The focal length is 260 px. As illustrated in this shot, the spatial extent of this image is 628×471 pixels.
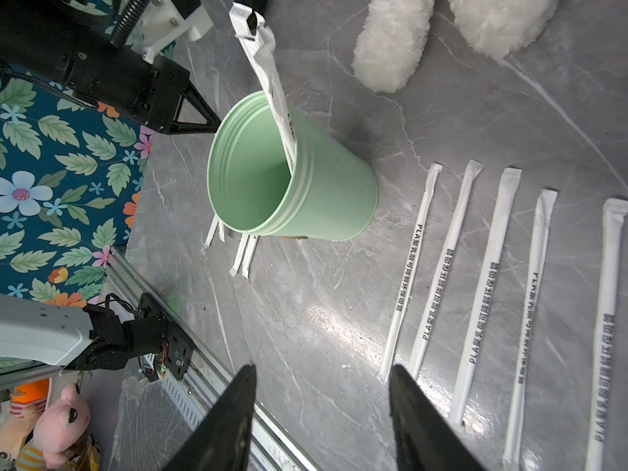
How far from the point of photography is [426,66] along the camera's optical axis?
11.46 inches

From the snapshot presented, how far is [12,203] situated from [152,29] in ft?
1.81

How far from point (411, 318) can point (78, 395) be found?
2.861 feet

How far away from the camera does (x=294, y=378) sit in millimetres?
359

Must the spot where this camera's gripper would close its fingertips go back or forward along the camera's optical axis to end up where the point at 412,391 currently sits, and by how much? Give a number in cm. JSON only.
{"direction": "back", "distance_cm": 2.1}

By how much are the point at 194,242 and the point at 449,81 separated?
46.8 cm

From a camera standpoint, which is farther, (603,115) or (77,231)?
(77,231)

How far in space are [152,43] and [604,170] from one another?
43.2 centimetres

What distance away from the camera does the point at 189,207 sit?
522 mm

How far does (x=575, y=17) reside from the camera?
0.22 metres

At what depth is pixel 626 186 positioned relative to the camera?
0.667 feet

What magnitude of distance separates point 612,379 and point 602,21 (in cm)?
27.0

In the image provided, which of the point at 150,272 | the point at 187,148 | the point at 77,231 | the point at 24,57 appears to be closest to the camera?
the point at 24,57

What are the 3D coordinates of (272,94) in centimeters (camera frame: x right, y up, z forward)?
(-2.3, 7.5, 14.8)

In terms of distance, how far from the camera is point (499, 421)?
0.778ft

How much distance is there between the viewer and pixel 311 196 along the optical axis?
0.21 m

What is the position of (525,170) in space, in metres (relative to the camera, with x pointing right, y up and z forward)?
(0.191, 0.055, 0.238)

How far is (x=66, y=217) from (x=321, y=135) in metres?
0.71

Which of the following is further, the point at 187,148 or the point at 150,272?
the point at 150,272

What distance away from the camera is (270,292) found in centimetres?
39.3

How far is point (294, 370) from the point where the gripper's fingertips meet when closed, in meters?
0.29

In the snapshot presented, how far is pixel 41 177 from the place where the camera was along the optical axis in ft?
1.85

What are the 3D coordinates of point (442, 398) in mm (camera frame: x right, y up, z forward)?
(126, -149, 263)

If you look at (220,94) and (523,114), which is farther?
(220,94)

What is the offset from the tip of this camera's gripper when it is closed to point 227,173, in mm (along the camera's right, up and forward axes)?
(-82, 104, 153)

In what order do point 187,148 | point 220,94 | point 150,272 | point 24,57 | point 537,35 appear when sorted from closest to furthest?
point 24,57 < point 537,35 < point 220,94 < point 187,148 < point 150,272

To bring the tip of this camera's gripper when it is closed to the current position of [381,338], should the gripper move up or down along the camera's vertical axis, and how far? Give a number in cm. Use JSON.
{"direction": "down", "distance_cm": 5.9}
